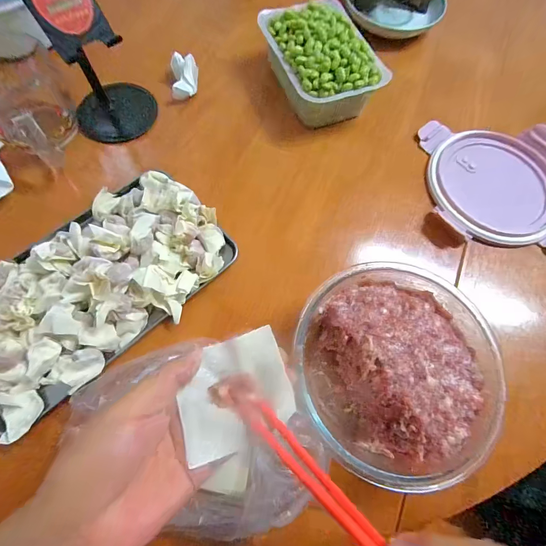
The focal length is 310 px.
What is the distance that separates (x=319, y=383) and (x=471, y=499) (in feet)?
0.54

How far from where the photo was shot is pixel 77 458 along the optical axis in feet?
0.53

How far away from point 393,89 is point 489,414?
40.9 cm

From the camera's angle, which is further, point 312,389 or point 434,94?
point 434,94

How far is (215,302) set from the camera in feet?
1.06

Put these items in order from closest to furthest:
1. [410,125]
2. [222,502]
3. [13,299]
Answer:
[222,502], [13,299], [410,125]

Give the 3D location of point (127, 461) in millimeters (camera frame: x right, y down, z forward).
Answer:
(-82, 107, 175)

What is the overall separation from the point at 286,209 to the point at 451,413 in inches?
9.89

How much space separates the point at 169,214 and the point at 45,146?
17.4 centimetres

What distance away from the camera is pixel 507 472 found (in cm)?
27.4

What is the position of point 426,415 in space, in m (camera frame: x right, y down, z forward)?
(0.117, 0.109, 0.237)

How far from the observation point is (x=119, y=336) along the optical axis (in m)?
0.29

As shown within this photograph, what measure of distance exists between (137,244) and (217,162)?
0.15 metres

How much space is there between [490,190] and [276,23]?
34.5cm

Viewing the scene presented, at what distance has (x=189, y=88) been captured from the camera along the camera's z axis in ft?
1.34

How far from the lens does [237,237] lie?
0.34 metres

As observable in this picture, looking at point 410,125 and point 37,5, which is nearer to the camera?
point 37,5

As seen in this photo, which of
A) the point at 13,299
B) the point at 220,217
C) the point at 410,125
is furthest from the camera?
the point at 410,125

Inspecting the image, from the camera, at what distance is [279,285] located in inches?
13.10

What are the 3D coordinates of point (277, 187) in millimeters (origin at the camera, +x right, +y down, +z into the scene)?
(5, -104, 372)

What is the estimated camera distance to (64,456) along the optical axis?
0.16 m

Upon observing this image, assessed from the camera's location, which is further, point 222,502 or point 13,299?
point 13,299

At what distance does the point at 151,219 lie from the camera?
1.020ft
